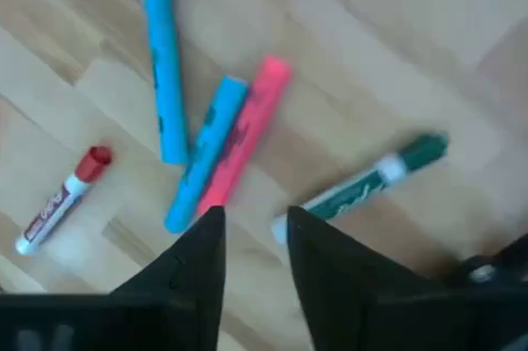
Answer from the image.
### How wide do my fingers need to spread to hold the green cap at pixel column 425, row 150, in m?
0.017 m

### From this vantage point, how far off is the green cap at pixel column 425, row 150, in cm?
20.8 cm

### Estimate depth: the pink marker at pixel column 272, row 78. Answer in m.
0.213 m

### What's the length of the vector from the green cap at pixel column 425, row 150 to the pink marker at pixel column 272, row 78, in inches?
3.9 in

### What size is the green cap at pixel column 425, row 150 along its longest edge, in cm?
2.7 cm

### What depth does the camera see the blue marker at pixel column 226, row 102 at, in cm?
22.0 cm

